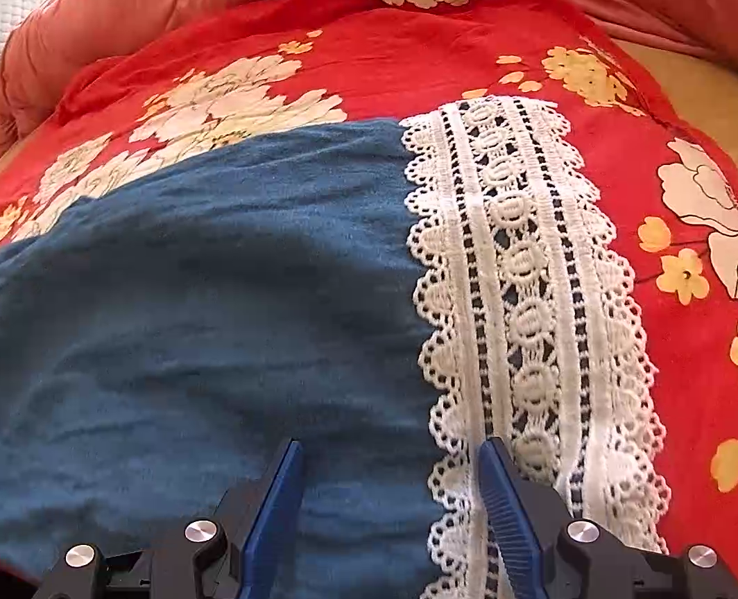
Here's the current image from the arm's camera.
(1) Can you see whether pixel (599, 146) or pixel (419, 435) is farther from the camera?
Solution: Pixel (599, 146).
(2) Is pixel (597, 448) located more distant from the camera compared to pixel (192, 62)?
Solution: No.
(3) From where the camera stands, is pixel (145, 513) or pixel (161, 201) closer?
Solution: Pixel (145, 513).
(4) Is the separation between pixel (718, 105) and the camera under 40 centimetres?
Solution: Yes.
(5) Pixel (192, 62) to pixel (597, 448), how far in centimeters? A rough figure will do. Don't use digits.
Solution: Fifty-nine centimetres.
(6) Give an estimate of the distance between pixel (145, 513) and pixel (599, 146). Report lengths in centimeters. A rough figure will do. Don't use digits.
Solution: Twenty-four centimetres.
